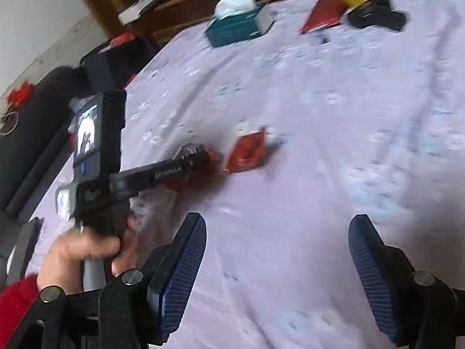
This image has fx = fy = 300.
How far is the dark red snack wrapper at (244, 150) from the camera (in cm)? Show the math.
Actual size ≈ 3.8 cm
Edges: (239, 137), (251, 169)
Size in the image = sqrt((251 - 239)^2 + (169 - 137)^2) = 34 px
Distance from the camera = focal length * actual size / size in the image = 300 * 3.8 / 34 = 33.5 cm
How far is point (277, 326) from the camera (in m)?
0.21
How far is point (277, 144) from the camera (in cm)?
36.7
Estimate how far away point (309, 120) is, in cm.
37.7
